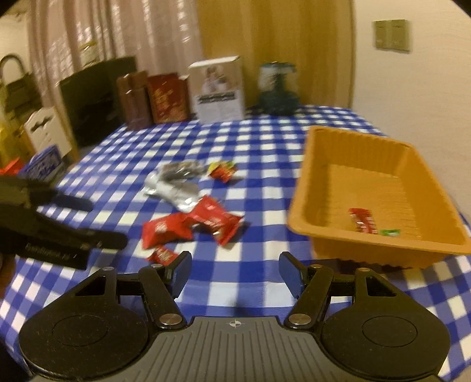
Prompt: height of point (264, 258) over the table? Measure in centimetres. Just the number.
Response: 0

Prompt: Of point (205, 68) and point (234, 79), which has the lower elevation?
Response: point (234, 79)

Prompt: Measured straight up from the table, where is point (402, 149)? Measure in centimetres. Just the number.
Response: 5

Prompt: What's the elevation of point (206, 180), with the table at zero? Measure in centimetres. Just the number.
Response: 0

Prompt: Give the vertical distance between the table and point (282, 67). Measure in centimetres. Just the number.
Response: 15

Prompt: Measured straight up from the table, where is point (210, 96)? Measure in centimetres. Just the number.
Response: 8

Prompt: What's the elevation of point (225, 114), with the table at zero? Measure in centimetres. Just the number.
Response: 2

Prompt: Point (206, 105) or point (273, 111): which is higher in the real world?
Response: point (206, 105)

